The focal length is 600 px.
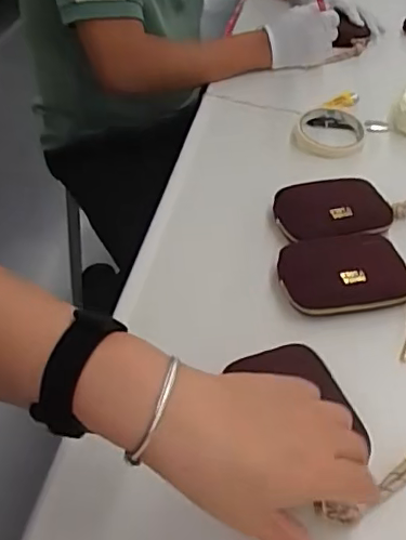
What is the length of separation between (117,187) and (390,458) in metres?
0.736

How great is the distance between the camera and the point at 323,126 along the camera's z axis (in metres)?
0.793

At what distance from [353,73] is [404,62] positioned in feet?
0.303

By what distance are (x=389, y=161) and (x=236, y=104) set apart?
229mm

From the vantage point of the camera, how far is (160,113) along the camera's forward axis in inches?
43.60

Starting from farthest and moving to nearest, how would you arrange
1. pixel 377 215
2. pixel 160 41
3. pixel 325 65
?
pixel 325 65, pixel 160 41, pixel 377 215

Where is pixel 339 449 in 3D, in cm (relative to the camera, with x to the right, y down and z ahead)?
(7.8, 10.2, 35.2)

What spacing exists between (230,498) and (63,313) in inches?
5.33

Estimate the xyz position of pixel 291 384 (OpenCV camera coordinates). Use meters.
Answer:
(0.054, 0.069, 0.371)

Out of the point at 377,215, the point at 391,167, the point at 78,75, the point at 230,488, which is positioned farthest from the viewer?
the point at 78,75

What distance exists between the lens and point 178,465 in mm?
317

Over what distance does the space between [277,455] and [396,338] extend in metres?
0.238

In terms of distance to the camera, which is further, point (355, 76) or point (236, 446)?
point (355, 76)

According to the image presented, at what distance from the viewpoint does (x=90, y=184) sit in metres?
1.084

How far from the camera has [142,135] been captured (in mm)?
1020

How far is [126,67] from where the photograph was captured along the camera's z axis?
34.05 inches

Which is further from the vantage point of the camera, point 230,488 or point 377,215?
point 377,215

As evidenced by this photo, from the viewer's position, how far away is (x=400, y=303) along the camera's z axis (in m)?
0.538

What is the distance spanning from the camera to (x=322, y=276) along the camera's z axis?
21.65 inches

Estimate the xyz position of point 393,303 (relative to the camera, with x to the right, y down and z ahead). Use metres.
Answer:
(0.169, 0.029, 0.537)

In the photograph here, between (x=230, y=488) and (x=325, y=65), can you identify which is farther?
(x=325, y=65)

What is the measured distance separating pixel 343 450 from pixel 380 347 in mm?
184

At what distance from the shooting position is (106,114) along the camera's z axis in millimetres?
1140
